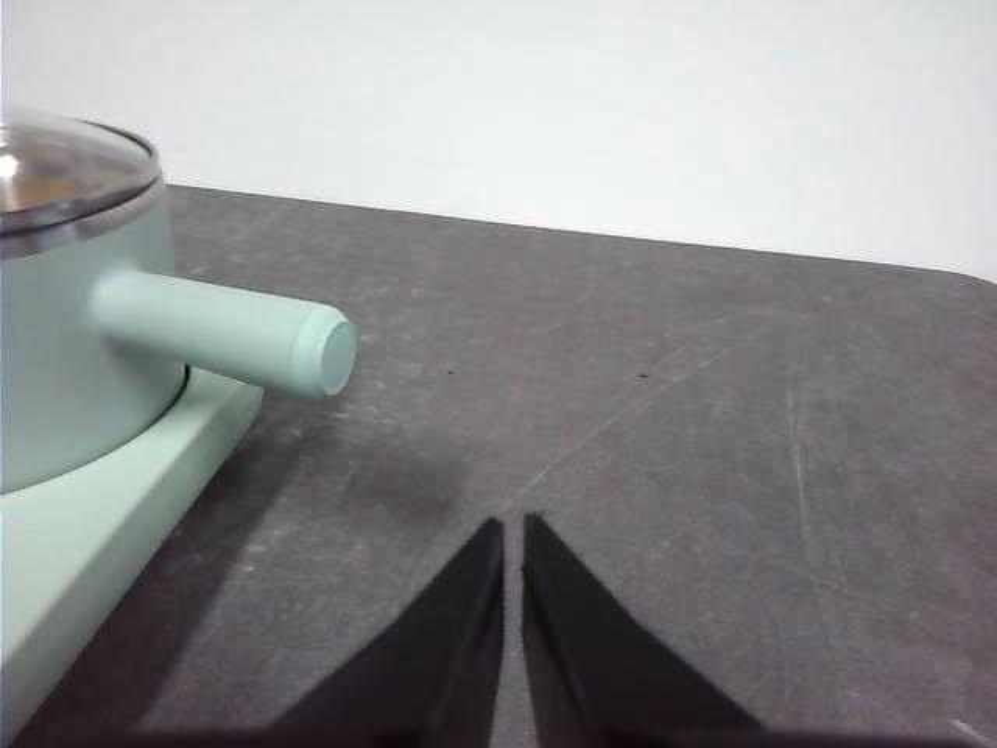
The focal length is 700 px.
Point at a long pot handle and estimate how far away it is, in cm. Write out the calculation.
Location: (285, 343)
Edges: (92, 303), (354, 359)
Span in pixels = sqrt((354 - 92)^2 + (359 - 303)^2) = 268 px
Actual span: about 8.7 cm
Distance = focal length * actual span / span in pixels = 700 * 8.7 / 268 = 22.7 cm
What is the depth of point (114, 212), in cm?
23.5
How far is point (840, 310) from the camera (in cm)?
59.7
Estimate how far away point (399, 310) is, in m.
0.517
